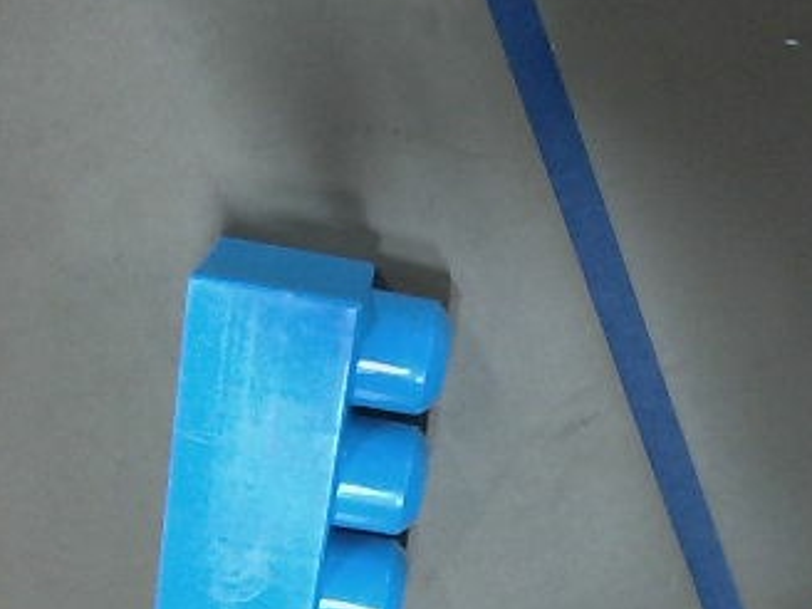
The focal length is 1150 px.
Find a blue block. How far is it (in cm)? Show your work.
Location: (293, 496)
Edge pixels: (173, 437), (424, 480)
Size in pixels = sqrt((424 - 173)**2 + (480 - 437)**2) = 255 px
Real size ~ 5.2 cm
Distance from the camera = focal length * real size / size in pixels = 1150 * 5.2 / 255 = 23.5 cm
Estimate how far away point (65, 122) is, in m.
0.239
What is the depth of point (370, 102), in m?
0.237
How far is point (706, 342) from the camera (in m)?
0.254
